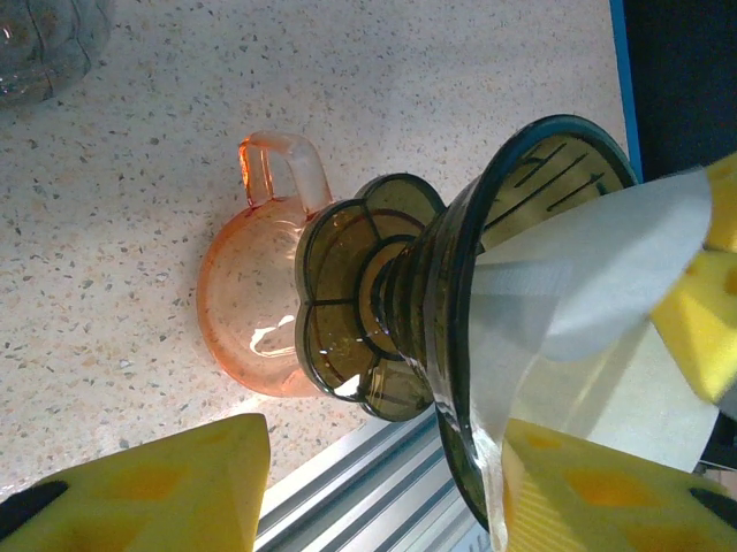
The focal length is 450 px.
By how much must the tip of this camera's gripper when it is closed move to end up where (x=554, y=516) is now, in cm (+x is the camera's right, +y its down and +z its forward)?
(2.3, -0.3, -3.5)

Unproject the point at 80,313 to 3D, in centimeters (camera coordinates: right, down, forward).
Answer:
(-12.1, 1.6, 18.7)

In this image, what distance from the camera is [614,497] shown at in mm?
68

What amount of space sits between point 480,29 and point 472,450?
364 millimetres

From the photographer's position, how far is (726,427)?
0.920 ft

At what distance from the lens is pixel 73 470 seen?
67 millimetres

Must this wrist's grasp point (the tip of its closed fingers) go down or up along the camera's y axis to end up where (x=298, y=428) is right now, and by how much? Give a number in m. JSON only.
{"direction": "down", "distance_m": 0.053}

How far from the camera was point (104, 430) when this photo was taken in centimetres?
19.3

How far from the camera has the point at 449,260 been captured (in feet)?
0.311

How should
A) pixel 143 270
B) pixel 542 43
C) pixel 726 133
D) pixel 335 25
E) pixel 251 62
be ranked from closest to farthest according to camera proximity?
pixel 143 270 → pixel 251 62 → pixel 335 25 → pixel 542 43 → pixel 726 133

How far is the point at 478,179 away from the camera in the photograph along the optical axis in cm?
9.8

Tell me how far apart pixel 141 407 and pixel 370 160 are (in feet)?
0.624

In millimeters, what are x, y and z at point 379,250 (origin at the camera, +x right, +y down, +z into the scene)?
(4, -9, 167)

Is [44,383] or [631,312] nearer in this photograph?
[631,312]

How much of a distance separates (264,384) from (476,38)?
31.0 centimetres

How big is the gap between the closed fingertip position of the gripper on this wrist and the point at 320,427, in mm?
183

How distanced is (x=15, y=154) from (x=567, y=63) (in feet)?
1.540

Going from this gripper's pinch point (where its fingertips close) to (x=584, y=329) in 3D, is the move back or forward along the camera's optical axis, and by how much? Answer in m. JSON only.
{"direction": "forward", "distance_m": 0.024}

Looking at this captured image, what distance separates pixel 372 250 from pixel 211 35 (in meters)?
0.147

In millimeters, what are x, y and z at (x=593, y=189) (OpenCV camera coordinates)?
(72, -27, 142)

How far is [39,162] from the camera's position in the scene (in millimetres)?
178

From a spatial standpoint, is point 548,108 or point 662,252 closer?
point 662,252

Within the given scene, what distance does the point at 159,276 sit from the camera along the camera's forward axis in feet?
0.680

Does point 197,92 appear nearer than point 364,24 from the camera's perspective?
Yes

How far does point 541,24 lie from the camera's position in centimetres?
41.9

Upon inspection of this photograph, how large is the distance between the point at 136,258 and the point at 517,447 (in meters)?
0.185

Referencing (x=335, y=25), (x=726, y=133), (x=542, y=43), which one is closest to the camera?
(x=335, y=25)
